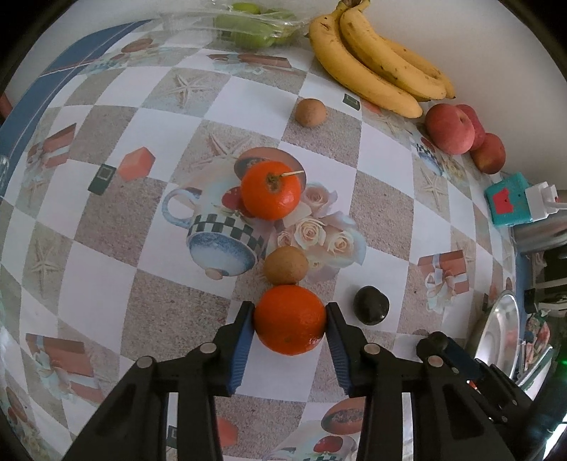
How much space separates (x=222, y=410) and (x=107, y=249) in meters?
0.133

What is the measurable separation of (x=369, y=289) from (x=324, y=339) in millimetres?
46

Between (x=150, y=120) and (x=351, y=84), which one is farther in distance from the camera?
(x=351, y=84)

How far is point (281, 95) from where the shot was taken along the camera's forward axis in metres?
0.164

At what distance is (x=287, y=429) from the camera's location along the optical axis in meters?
0.120

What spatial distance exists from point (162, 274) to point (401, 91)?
0.292m

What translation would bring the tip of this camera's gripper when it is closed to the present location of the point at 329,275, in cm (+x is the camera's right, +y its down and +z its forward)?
(3.0, -1.7, 1.8)

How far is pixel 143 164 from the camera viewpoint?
0.126m

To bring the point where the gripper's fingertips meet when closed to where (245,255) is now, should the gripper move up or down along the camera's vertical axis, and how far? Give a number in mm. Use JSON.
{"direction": "up", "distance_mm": 31}

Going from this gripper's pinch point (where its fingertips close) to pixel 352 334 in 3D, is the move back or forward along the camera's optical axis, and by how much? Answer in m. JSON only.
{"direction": "back", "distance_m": 0.044}

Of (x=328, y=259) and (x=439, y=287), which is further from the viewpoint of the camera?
(x=439, y=287)

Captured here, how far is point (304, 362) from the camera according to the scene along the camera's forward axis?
13.3cm

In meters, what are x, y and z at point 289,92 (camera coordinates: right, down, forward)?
(0.002, -0.148, 0.167)

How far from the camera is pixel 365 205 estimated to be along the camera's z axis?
165 mm

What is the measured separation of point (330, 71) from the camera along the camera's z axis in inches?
7.01

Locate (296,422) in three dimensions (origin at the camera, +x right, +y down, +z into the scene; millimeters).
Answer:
(6, 126, 122)

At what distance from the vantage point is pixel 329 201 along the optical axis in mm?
158

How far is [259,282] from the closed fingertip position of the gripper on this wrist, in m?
0.023

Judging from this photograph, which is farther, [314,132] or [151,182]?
[314,132]

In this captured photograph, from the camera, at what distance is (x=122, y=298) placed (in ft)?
0.359

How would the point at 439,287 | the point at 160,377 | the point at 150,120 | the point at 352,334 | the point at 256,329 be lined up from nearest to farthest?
the point at 160,377 < the point at 352,334 < the point at 256,329 < the point at 150,120 < the point at 439,287

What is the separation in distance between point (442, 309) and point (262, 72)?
30.0cm

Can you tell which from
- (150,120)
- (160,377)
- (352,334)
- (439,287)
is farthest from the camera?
(439,287)

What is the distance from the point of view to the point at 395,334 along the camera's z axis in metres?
0.155

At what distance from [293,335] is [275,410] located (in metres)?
0.073

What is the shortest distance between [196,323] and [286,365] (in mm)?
64

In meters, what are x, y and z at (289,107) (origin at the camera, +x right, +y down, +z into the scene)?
(0.002, -0.126, 0.163)
